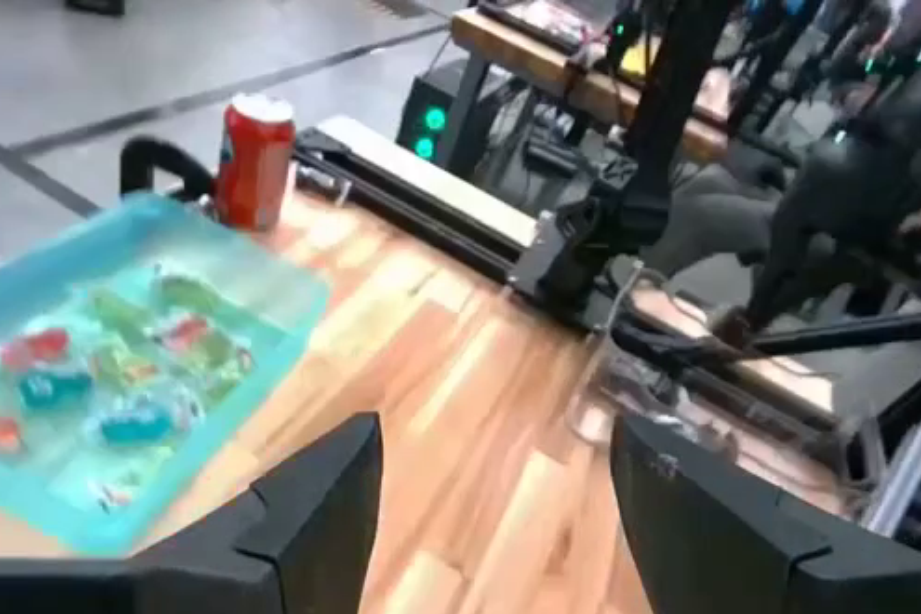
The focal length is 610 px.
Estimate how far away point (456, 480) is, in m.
0.478
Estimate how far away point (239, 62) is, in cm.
293.2
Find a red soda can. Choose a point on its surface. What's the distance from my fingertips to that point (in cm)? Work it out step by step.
Where the fingertips would meet: pixel (504, 445), depth ≈ 11.0 cm
Red soda can: pixel (261, 127), depth ≈ 54.4 cm
Forward = object depth - fingertip depth = 54.4 - 11.0 = 43.4 cm
Right of the fingertips ≈ -17.9 cm
Down from the fingertips ≈ -21.2 cm
Distance = √(forward² + right² + down²) = √(43.4² + (-17.9)² + (-21.2)²) = 51.5 cm
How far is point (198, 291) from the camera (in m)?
0.520
